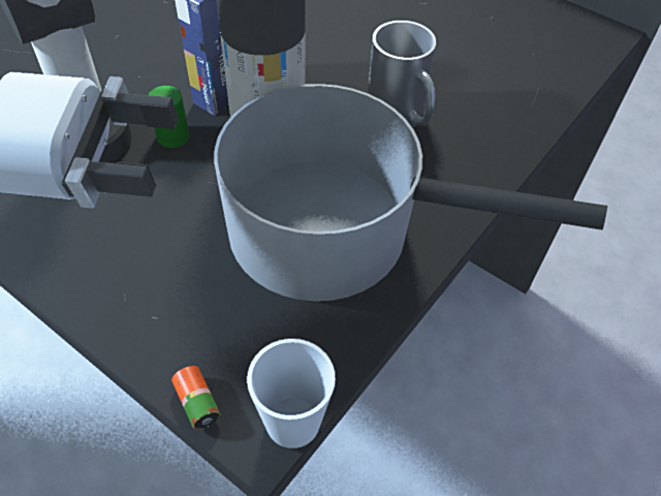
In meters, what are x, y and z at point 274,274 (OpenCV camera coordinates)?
(-0.055, 0.026, 0.648)

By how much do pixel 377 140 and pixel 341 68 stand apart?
0.703 ft

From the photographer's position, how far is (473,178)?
30.69 inches

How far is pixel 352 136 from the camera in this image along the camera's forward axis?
74.0cm

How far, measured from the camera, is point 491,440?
1306 millimetres

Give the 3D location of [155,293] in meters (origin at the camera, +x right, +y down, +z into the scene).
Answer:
(-0.178, 0.047, 0.671)

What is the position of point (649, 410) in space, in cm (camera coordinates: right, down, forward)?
(65.2, 33.3, 135.4)

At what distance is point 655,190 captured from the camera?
5.639 ft

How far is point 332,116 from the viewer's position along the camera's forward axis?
0.726m

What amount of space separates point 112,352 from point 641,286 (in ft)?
4.265

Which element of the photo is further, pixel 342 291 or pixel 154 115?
pixel 342 291

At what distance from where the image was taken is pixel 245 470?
1.863 ft

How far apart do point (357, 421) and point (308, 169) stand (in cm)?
70.6

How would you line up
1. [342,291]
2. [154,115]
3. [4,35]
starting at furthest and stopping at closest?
[4,35], [342,291], [154,115]

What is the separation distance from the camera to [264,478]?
56.4 cm

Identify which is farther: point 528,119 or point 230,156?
point 528,119

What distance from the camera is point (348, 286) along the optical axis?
659 mm

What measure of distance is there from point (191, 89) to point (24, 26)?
0.237 meters

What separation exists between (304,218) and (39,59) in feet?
1.038

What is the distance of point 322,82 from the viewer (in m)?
0.875

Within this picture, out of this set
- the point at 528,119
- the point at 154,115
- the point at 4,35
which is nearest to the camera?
the point at 154,115

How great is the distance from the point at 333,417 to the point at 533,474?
82.3 cm

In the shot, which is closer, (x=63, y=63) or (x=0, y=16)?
(x=63, y=63)
